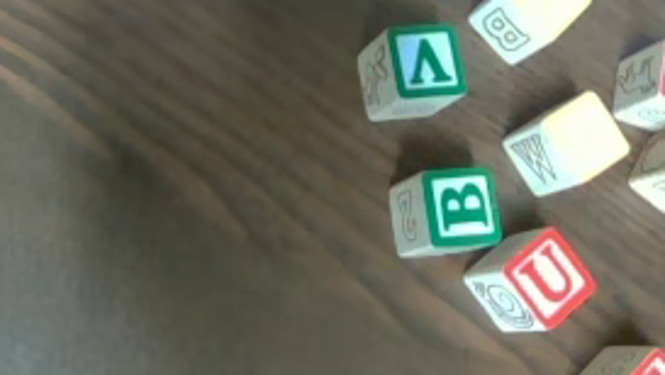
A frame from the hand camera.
Question: Let me check the distance from the surface at (10,337) to the surface at (239,15).
Answer: The distance is about 16.4 cm.

Question: I need to know which is nearer the camera, the surface at (239,15) or the surface at (10,337).
Answer: Should be the surface at (10,337).

Question: Could you tell me how far apart the surface at (485,49) and the surface at (356,101) really are?
Answer: Somewhere around 6.8 cm.

Question: How far does the surface at (69,283) sit from the surface at (342,40)?
Answer: ~15.7 cm

Question: farther from camera: the surface at (356,101) than the surface at (69,283)?
Answer: yes

Question: Depth reading at the surface at (261,254)?
Answer: About 32.1 cm from the camera.

Question: Depth of the surface at (342,40) from the viewer?
Answer: I'd say 35.4 cm.

